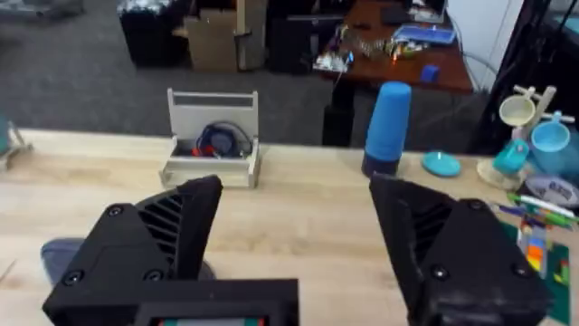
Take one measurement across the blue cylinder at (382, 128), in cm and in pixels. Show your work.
Actual span ≈ 6.9 cm
Edge pixels: (369, 126), (405, 133)
Span in pixels = √((405 − 369)² + (133 − 126)²) = 37 px
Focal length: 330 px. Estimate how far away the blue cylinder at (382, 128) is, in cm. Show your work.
Distance from the camera = focal length × actual span / span in pixels = 330 × 6.9 / 37 = 61.5 cm
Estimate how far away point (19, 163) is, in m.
0.705
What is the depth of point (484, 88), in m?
2.896
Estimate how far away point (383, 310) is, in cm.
46.5
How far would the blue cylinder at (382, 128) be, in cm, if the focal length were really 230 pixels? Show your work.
Distance from the camera = focal length × actual span / span in pixels = 230 × 6.9 / 37 = 42.9 cm
